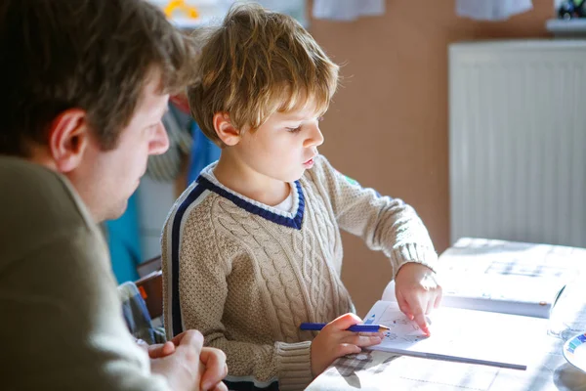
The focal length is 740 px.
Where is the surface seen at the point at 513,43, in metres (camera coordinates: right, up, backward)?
(0.67, 0.47, -2.27)

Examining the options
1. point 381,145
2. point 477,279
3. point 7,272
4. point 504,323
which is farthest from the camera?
point 381,145

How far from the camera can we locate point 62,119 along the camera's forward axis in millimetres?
748

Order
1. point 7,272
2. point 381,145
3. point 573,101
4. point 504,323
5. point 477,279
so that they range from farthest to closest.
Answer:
point 381,145, point 573,101, point 477,279, point 504,323, point 7,272

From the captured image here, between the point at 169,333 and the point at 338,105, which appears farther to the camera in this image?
the point at 338,105

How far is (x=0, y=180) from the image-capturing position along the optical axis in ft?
2.20

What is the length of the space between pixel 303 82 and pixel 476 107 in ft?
4.04

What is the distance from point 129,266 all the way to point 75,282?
2.52 meters

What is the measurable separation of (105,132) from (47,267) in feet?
0.65

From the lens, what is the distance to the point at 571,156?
90.4 inches

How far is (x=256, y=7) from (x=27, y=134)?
2.34 ft

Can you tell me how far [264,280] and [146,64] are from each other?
649 millimetres

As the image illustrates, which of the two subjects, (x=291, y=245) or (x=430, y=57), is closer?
(x=291, y=245)

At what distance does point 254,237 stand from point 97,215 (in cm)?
53

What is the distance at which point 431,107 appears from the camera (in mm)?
2572

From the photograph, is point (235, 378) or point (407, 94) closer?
point (235, 378)

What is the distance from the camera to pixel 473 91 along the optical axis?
2.37 m

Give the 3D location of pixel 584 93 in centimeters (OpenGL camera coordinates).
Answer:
(88, 31, -223)

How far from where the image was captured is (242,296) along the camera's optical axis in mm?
1354

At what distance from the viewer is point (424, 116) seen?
259 cm

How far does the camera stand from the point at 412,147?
263 centimetres

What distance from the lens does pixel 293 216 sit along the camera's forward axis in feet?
4.69

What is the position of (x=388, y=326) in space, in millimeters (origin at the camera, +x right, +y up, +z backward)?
(156, -215, -1217)
